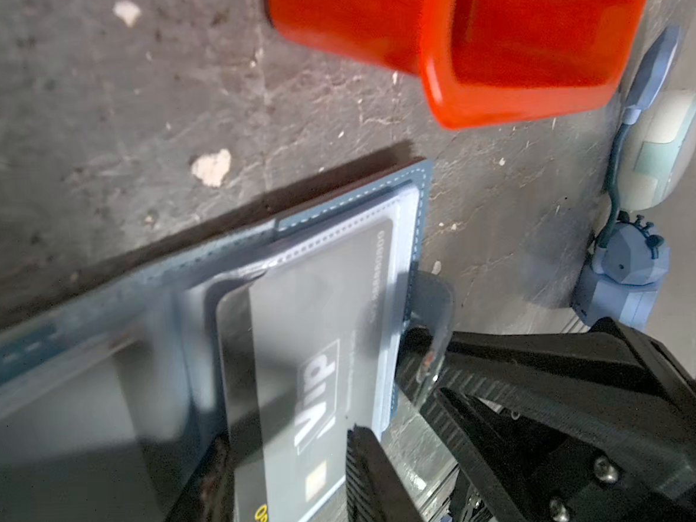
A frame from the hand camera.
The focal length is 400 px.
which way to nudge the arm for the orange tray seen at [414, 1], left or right Hmm, right.
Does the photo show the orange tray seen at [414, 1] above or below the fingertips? In the photo, the orange tray seen at [414, 1] is above the fingertips.
